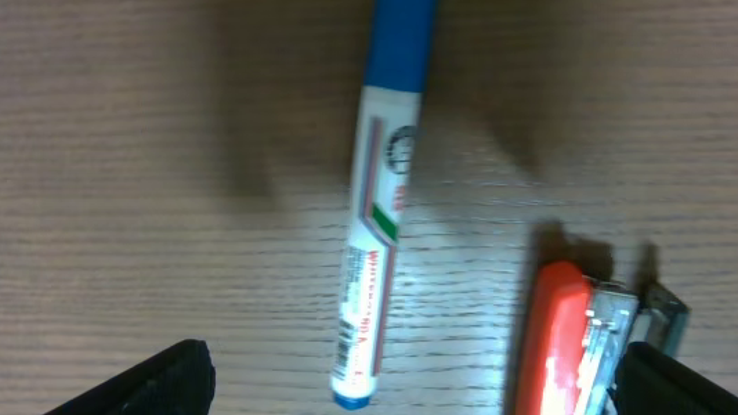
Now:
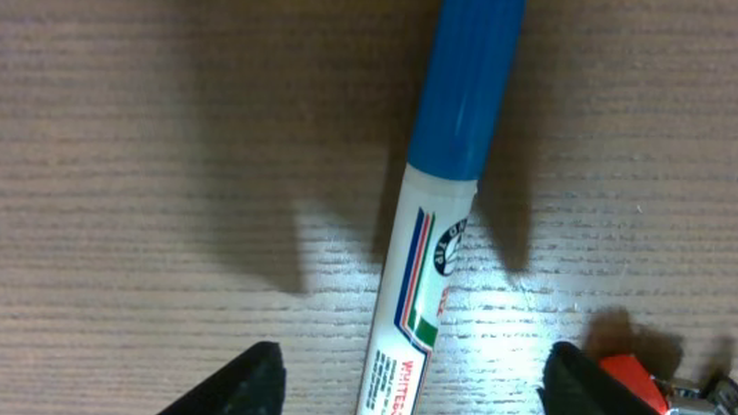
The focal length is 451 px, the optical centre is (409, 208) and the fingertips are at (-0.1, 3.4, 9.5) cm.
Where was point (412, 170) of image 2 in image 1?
[367, 87]
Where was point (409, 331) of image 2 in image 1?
[371, 223]
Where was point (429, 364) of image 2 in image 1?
[394, 260]
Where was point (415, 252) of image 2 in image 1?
[370, 153]
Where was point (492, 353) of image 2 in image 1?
[451, 265]
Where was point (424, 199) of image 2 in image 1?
[377, 108]
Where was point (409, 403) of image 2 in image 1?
[378, 292]
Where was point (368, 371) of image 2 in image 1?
[343, 268]
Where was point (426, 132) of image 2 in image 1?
[378, 55]
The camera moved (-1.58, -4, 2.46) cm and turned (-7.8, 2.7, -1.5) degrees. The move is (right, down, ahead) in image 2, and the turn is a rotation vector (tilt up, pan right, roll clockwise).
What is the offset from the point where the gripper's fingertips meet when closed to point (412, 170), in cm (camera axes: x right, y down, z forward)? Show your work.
Same point in image 1: (367, 87)
Lens distortion: small
Without the rotation = (367, 87) rotated by (7.8, -2.7, 1.5) degrees = (347, 16)
Disparity in y = 16 - 170 = -154 px
Pixels from centre = 16 - 208 = -192 px
Depth = (focal length * move down - pixels from centre * move ahead) / disparity = (451 * (-4) - (-192) * 2.46) / (-154) = (-1804 - (-472.32)) / (-154) = -1331.68 / (-154) = 8.6 cm
Right of the camera = (x - centre x) * depth / focal length = (412 - 409) * 8.6 / 451 = 0.1 cm
Down from the camera = (y - centre y) * depth / focal length = (170 - 208) * 8.6 / 451 = -0.7 cm
From the fingertips = (right, down, depth) - fingertips = (0.1, -0.7, 8.6) - (-0.1, 3.4, 9.5) = (0.2, -4.1, -0.9) cm
Would the fingertips close on that exact spot? no
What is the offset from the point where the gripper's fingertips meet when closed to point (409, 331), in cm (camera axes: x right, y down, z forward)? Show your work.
Same point in image 1: (371, 223)
Lens distortion: small
Without the rotation = (371, 223) rotated by (7.8, -2.7, 1.5) degrees = (350, 160)
Disparity in y = 160 - 331 = -171 px
Pixels from centre = 160 - 208 = -48 px
Depth = (focal length * move down - pixels from centre * move ahead) / disparity = (451 * (-4) - (-48) * 2.46) / (-171) = (-1804 - (-118.08)) / (-171) = -1685.92 / (-171) = 9.9 cm
Right of the camera = (x - centre x) * depth / focal length = (409 - 409) * 9.9 / 451 = 0.0 cm
Down from the camera = (y - centre y) * depth / focal length = (331 - 208) * 9.9 / 451 = 2.7 cm
From the fingertips = (right, down, depth) - fingertips = (0.0, 2.7, 9.9) - (-0.1, 3.4, 9.5) = (0.1, -0.7, 0.4) cm
Would the fingertips close on that exact spot? maybe
